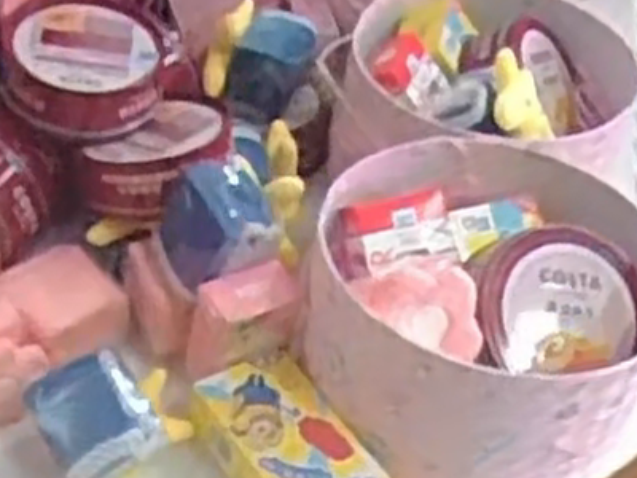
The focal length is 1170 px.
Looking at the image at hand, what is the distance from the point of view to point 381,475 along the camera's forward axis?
0.753 m

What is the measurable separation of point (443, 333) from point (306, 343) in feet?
0.371

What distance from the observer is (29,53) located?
0.821 m

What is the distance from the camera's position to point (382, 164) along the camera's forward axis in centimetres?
82.4

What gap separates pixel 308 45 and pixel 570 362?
36.7cm

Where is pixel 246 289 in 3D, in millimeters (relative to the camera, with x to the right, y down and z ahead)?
(-48, 33, 778)

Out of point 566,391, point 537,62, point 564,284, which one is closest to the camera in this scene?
point 566,391

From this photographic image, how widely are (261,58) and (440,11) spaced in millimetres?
156

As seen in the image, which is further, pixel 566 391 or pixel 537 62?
pixel 537 62

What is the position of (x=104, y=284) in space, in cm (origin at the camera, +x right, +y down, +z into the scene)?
(-15.4, 3.3, 83.2)

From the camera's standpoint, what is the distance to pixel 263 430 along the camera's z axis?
758mm

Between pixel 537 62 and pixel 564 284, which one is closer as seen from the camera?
pixel 564 284

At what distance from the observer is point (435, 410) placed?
2.375 feet

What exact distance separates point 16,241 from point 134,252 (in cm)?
9.1

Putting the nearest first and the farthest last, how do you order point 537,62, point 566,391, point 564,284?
point 566,391 < point 564,284 < point 537,62

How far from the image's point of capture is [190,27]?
1.094m

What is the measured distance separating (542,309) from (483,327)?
0.041 meters

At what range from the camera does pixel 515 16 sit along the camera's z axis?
1005 millimetres

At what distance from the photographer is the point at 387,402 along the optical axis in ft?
2.443

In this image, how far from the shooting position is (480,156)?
0.857 meters

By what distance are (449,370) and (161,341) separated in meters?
0.234

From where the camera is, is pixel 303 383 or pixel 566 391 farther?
pixel 303 383

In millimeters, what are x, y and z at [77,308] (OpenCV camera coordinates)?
(-170, 49, 813)
